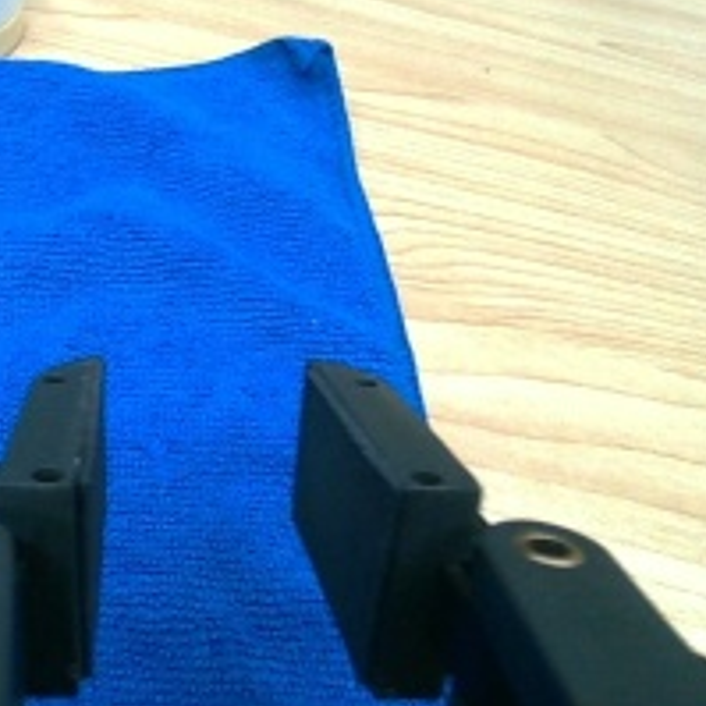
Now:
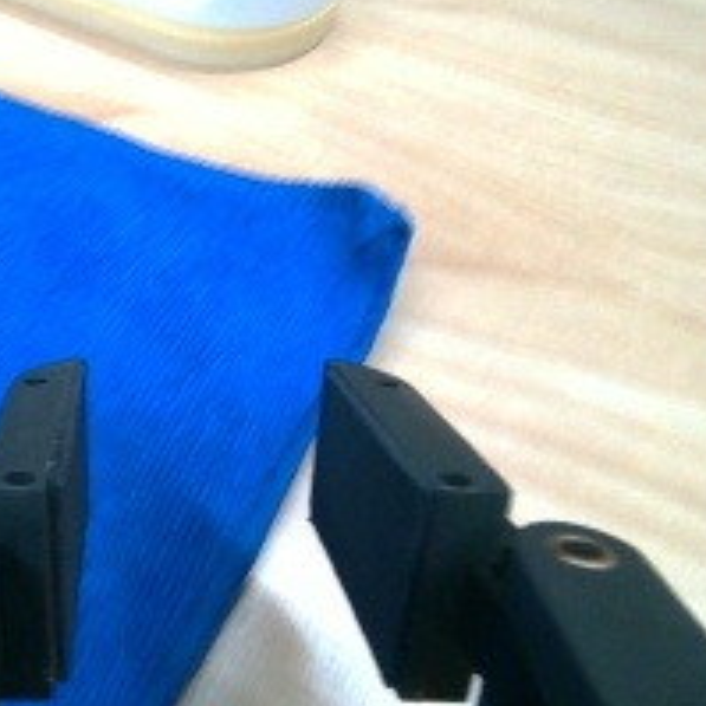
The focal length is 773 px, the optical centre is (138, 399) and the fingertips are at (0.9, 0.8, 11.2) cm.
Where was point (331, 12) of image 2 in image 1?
[16, 23]
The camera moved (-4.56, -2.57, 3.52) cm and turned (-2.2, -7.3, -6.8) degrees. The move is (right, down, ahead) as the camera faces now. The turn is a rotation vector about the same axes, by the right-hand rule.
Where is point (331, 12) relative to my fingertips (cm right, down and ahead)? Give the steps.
Match in image 1: (16, 23)
Lens distortion: small
Corrected for the turn = (16, 23) rotated by (2.2, 7.3, 6.8) degrees = (161, -17)
Shift in x = 161 − 331 = -170 px
Pixels from centre = 161 − 138 = 23 px
Depth = (focal length × move right − pixels from centre × move ahead) / shift = (773 × (-4.56) − 23 × 3.52) / (-170) = (-3524.88 − 80.96) / (-170) = -3605.84 / (-170) = 21.2 cm
Right of the camera = (x − centre x) × depth / focal length = (331 − 138) × 21.2 / 773 = 5.3 cm
Down from the camera = (y − centre y) × depth / focal length = (12 − 399) × 21.2 / 773 = -10.6 cm
Offset = (right, down, depth) − fingertips = (5.3, -10.6, 21.2) − (0.9, 0.8, 11.2) = (4.4, -11.4, 10.0) cm
Would closing now pinch that exact spot? no
